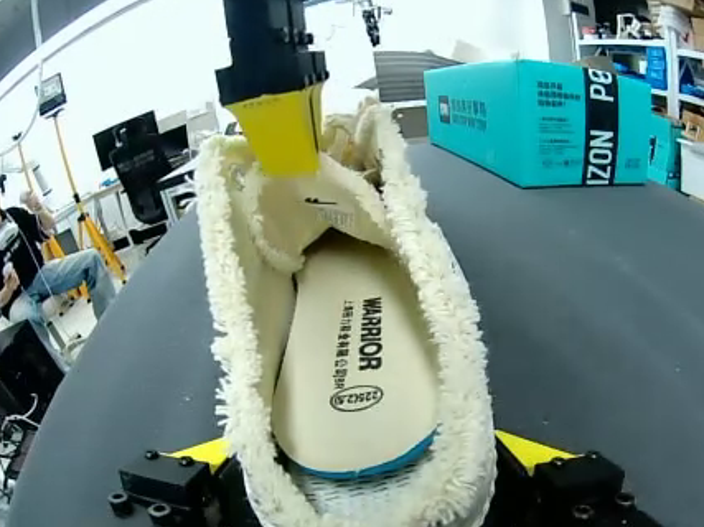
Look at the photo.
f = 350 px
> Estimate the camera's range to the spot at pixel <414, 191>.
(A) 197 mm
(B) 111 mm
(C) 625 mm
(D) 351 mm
B
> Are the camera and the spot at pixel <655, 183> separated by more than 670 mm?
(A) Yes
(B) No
B
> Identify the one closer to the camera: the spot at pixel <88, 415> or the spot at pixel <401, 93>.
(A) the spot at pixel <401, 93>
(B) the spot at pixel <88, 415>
B
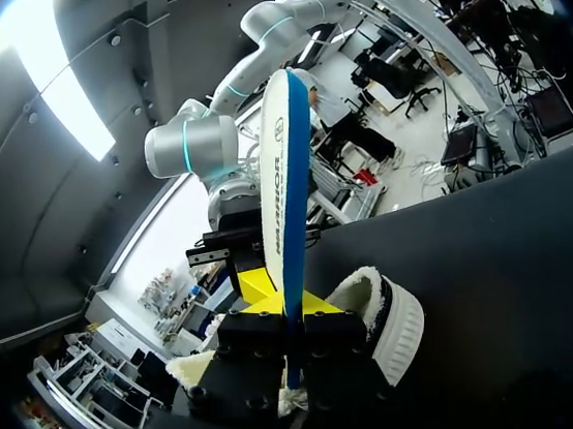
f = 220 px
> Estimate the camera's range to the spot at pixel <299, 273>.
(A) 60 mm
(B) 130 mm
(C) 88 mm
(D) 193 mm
C
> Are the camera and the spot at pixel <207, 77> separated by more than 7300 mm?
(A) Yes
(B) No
B
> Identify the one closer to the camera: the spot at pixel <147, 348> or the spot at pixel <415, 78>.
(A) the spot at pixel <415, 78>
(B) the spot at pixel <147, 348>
A
